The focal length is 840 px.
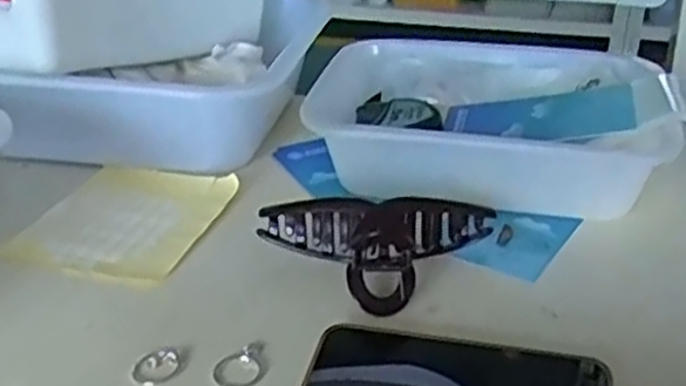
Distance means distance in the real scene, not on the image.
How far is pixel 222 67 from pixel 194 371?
1.028ft

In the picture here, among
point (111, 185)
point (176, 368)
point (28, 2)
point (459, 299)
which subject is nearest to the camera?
point (176, 368)

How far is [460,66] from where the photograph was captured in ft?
2.235

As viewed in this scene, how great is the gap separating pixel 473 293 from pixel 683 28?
0.515 m

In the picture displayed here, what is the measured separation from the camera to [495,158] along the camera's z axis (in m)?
0.542

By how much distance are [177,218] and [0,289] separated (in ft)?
0.390

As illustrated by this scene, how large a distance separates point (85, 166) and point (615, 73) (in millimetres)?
420

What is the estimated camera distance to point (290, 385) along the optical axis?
416 mm

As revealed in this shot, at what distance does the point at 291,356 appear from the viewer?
0.438 meters

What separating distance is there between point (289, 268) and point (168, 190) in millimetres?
142

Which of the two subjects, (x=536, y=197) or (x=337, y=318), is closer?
(x=337, y=318)

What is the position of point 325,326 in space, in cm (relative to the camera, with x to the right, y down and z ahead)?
(-0.9, 7.1, 44.9)

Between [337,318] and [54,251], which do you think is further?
[54,251]

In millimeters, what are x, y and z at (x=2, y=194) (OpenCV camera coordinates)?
(-253, 1, 638)

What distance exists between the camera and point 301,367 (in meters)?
0.428

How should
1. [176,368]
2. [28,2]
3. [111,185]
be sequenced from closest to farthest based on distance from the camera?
[176,368] → [28,2] → [111,185]

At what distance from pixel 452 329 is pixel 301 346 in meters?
0.082

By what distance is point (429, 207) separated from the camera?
51.2 centimetres

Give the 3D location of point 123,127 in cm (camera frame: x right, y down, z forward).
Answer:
(-15.5, -4.7, 60.3)

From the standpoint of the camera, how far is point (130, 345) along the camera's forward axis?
1.480ft

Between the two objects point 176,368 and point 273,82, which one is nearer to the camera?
point 176,368

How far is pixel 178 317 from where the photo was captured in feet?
1.543

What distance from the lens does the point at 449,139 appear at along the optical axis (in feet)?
1.783
